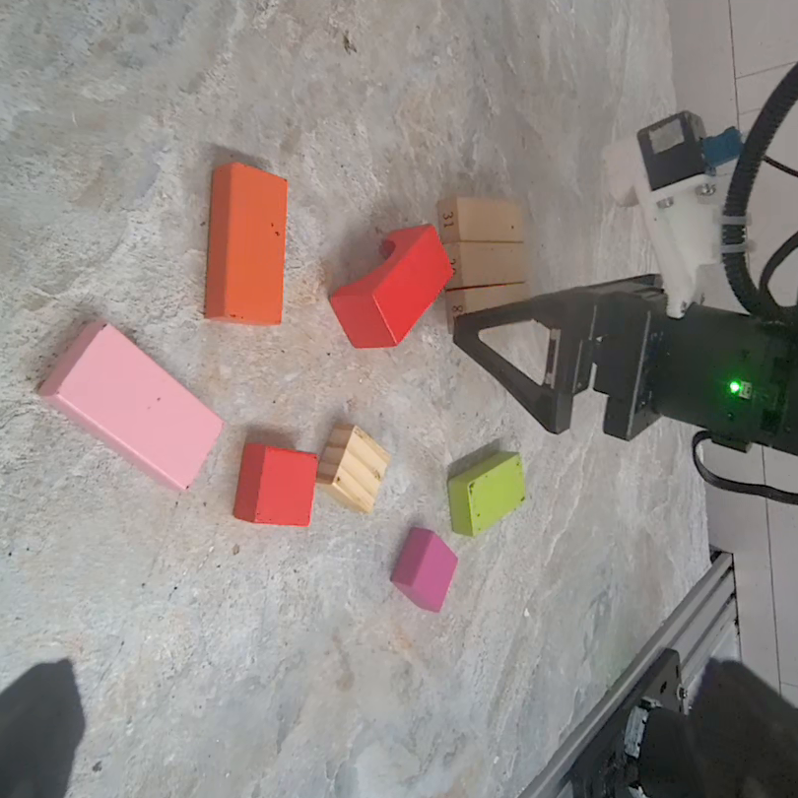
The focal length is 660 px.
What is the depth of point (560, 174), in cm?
51.3
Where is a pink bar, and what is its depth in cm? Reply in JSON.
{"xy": [114, 391], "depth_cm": 22.8}
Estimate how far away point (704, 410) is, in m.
0.316
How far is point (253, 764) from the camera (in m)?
0.279
